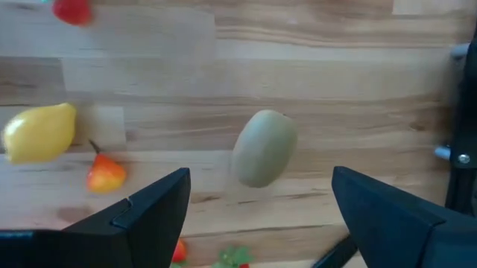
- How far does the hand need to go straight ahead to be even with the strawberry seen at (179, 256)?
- About 9 centimeters.
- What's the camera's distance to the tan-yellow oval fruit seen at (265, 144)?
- About 20 centimeters.
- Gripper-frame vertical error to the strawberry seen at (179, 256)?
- Down by 15 centimeters.
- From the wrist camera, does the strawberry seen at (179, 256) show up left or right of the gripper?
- Left.
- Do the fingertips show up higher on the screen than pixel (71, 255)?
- Yes.
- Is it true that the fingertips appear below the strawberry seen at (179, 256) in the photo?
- No.
